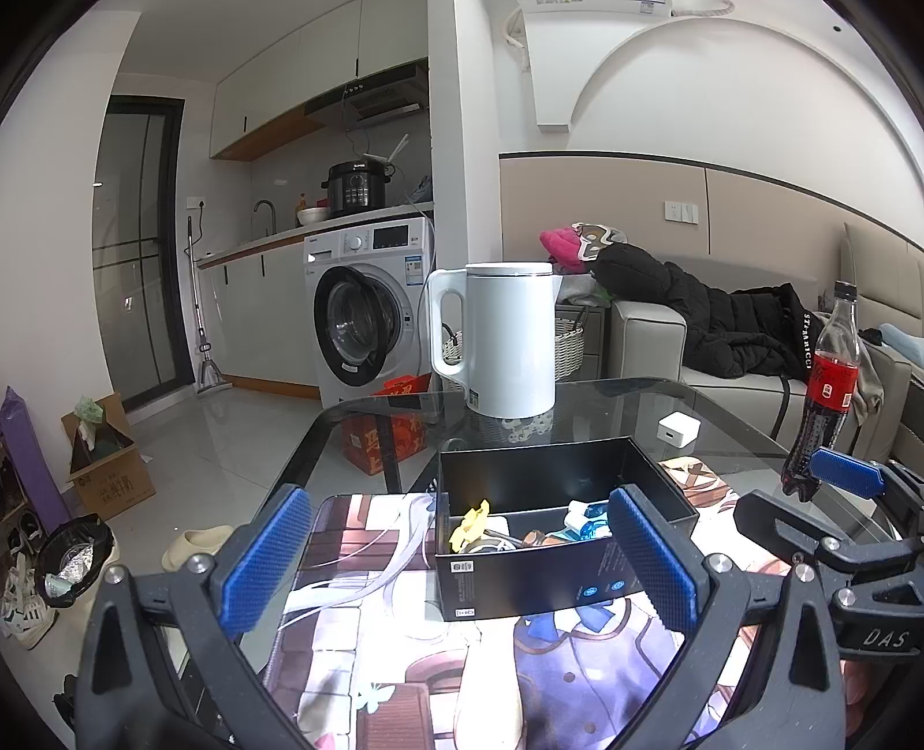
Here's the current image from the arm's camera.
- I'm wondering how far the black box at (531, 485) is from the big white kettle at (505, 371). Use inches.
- 9.0 inches.
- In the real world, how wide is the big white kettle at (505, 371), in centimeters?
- 18.4 centimeters.
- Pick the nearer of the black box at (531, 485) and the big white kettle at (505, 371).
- The black box.
